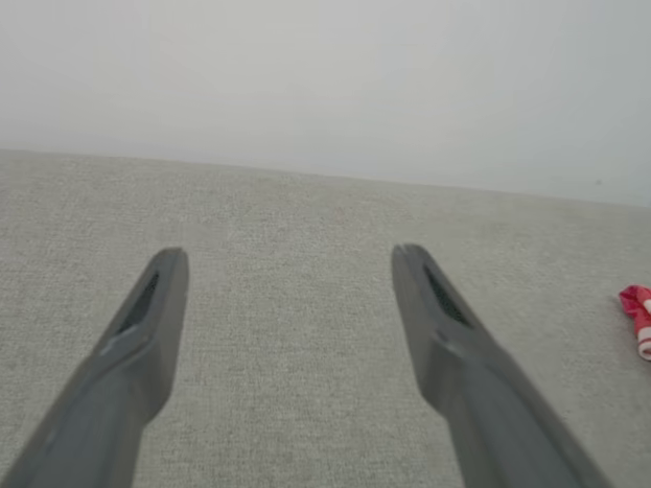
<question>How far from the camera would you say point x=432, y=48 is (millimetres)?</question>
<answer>About 603mm.</answer>
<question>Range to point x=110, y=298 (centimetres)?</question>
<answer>About 28.6cm.</answer>
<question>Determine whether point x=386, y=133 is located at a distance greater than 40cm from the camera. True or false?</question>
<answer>True.</answer>
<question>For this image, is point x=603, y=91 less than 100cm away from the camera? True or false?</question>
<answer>True.</answer>
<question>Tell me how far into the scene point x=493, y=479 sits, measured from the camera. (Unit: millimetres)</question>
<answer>About 70mm.</answer>
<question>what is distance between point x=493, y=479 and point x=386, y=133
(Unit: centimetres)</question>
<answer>About 61.6cm.</answer>
